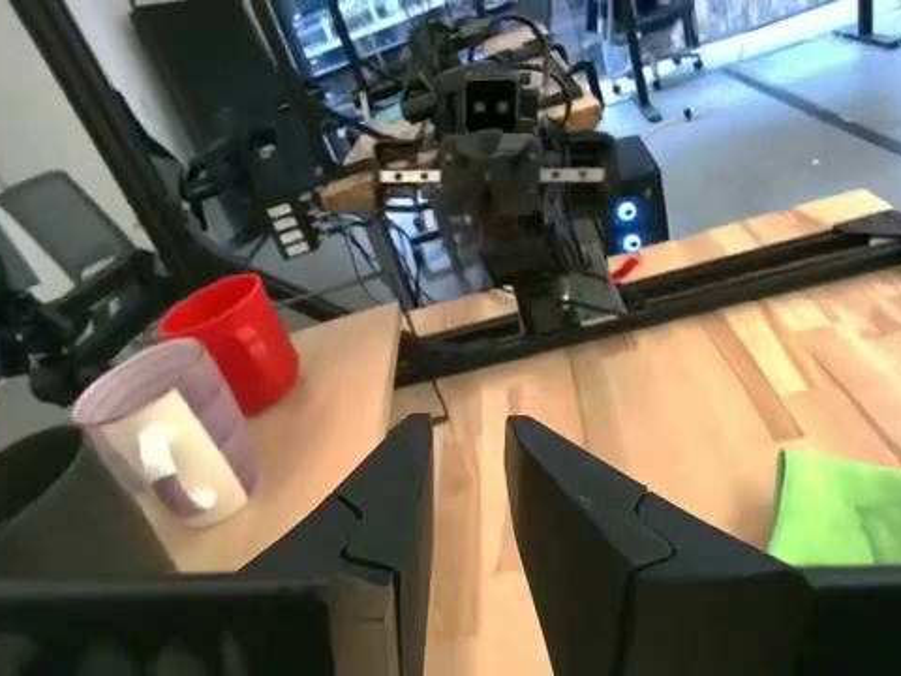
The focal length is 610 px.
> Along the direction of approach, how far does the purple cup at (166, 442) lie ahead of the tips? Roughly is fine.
20cm ahead.
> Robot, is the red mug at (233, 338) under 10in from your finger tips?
nope
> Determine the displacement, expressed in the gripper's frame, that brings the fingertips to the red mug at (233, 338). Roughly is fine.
It's 15cm to the left, 10cm down and 32cm forward.
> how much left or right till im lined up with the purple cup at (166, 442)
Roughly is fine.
I'd say 15cm to the left.
